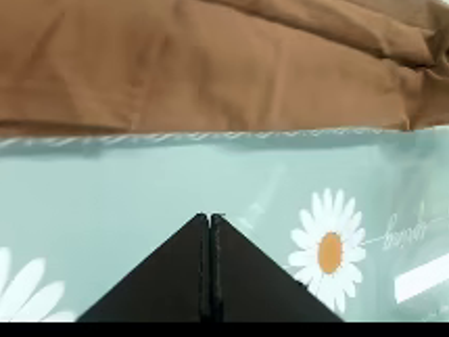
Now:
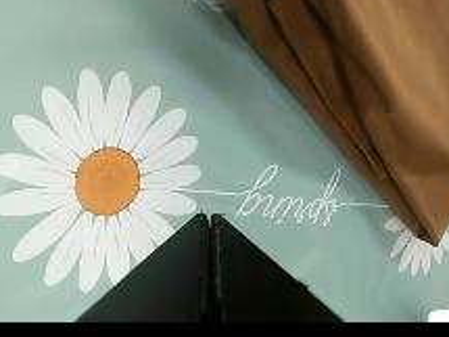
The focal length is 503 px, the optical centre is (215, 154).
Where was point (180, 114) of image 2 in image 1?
[42, 262]
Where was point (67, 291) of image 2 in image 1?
out of view
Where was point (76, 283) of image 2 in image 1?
out of view
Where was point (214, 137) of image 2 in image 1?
[85, 271]
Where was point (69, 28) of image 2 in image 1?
out of view
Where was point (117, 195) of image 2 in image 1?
out of view
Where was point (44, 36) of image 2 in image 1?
out of view
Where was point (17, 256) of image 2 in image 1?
out of view
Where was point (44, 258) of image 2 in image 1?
out of view
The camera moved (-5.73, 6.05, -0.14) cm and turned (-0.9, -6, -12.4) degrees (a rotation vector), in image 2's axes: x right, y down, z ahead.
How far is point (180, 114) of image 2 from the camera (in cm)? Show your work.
Match in image 1: (42, 262)
Lens distortion: small
With the camera's turn undone = (42, 262) rotated by (0.9, 6, 12.4) degrees = (82, 218)
Shift in y = 218 - 114 = 104 px
Pixels from centre = 218 - 154 = 64 px
Depth = (focal length * move down - pixels from centre * move ahead) / shift = (503 * 6.05 - 64 * (-0.14)) / 104 = (3043.15 - (-8.96)) / 104 = 3052.11 / 104 = 29.3 cm
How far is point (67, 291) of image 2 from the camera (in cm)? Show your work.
Match in image 1: out of view, so can't triangulate
Depth by eye ≈ 26.6 cm
